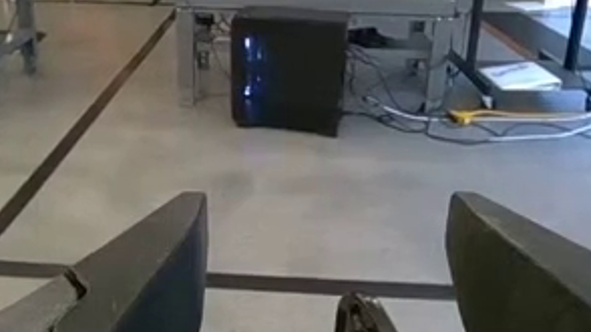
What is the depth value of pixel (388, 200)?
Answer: 228.9 centimeters
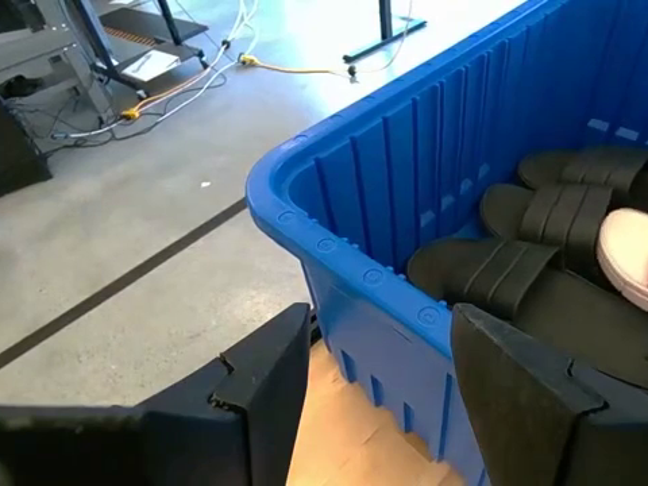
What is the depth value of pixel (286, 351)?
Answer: 7.7 centimeters
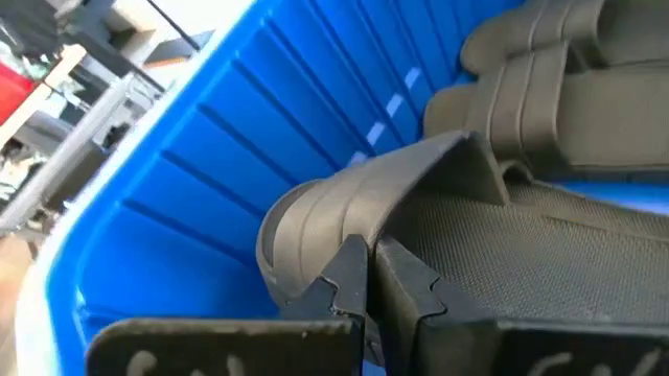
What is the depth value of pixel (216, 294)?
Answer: 21.3 centimeters
